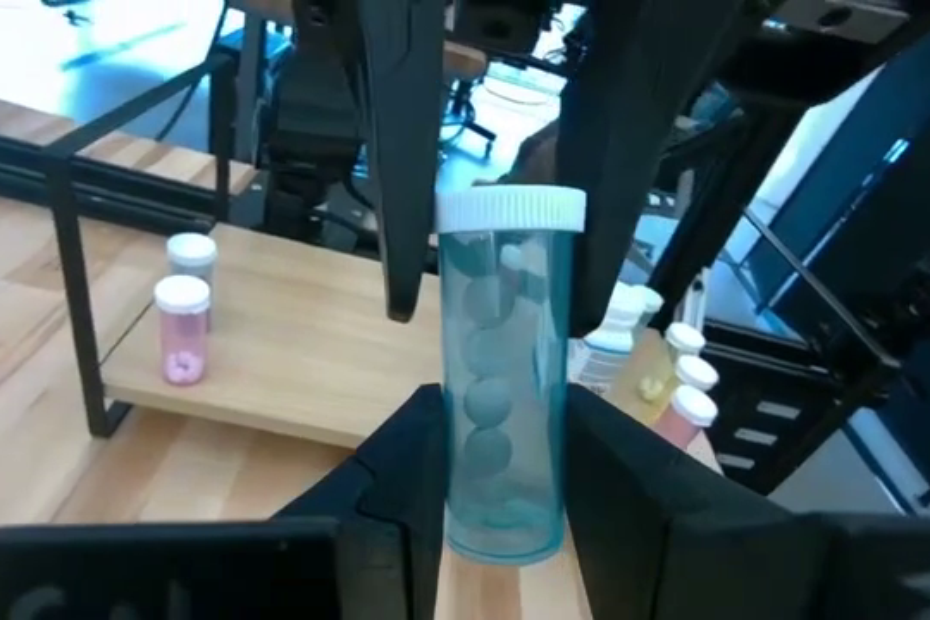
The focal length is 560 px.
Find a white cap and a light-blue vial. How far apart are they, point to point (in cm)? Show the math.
White cap: pixel (181, 293), depth: about 28.9 cm
Light-blue vial: pixel (505, 224), depth: about 8.6 cm
Difference across the image: about 14.6 cm
Depth difference = 28.9 - 8.6 = 20.3 cm
Total distance = sqrt(difference across the image^2 + depth difference^2) = sqrt(14.6^2 + 20.3^2) = 25.0 cm
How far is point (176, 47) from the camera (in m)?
3.302
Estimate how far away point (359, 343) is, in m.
0.388
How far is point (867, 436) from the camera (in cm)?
201.1
